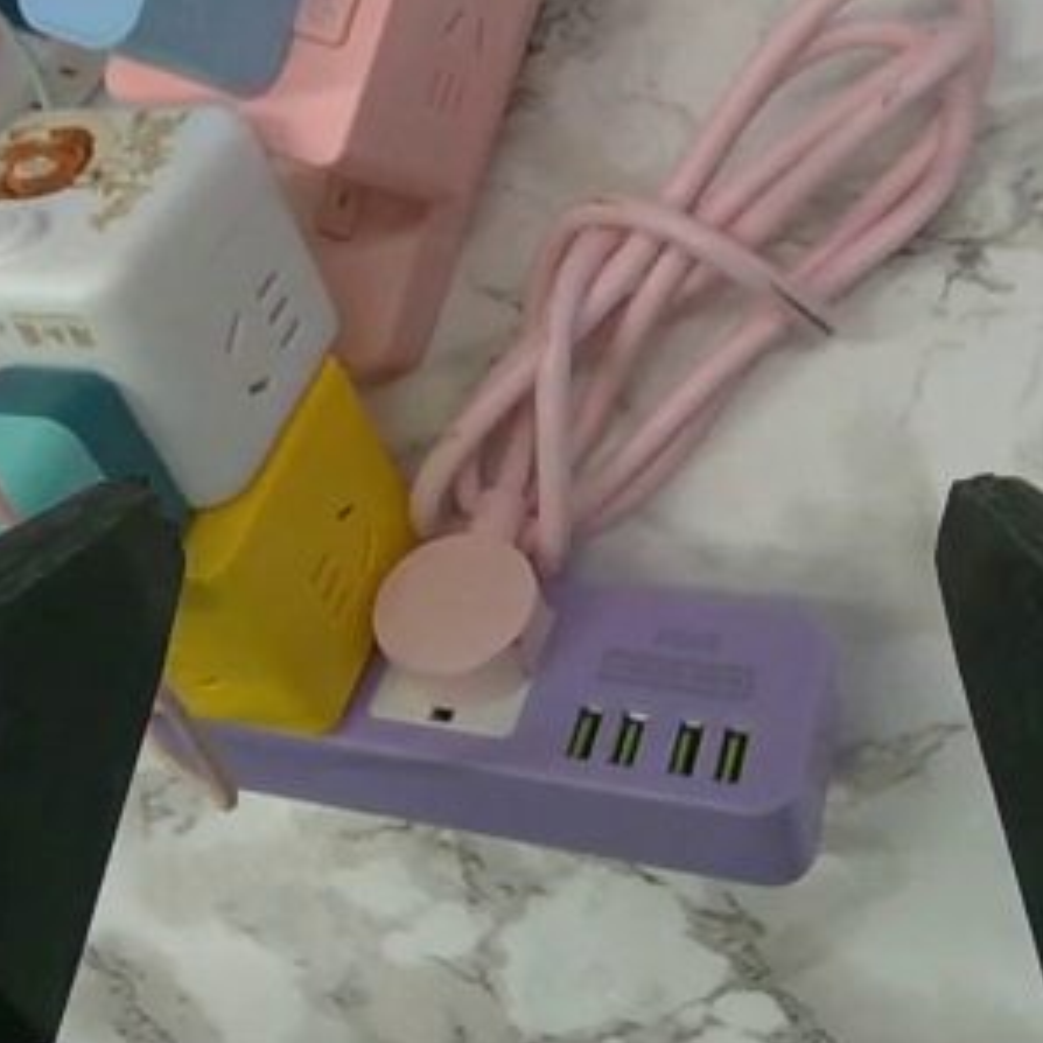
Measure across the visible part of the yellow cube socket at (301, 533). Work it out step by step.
Actual size ~ 7.3 cm
Edges: (231, 718), (356, 391)
Size in pixels = sqrt((356 - 231)**2 + (718 - 391)**2) = 350 px
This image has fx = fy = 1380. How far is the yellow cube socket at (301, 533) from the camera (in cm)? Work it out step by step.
Distance from the camera = focal length * actual size / size in pixels = 1380 * 7.3 / 350 = 28.8 cm
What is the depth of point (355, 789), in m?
0.305
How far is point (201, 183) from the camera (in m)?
0.246
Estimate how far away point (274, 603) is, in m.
0.268
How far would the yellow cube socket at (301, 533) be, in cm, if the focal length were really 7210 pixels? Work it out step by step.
Distance from the camera = focal length * actual size / size in pixels = 7210 * 7.3 / 350 = 150.4 cm
